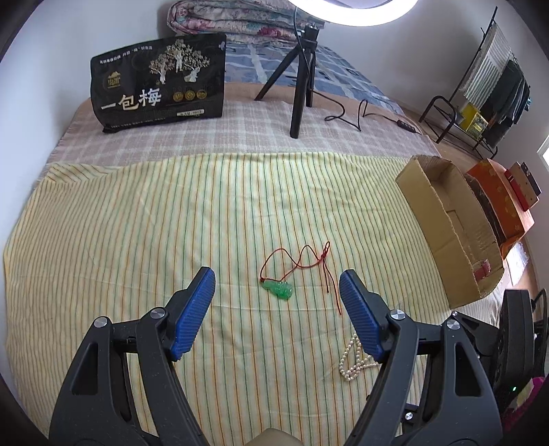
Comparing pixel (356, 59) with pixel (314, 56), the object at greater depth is pixel (356, 59).
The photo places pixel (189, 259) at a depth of 19.4 centimetres.
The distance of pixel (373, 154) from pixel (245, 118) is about 24.8 centimetres.
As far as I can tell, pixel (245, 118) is 34.3 centimetres from the camera.
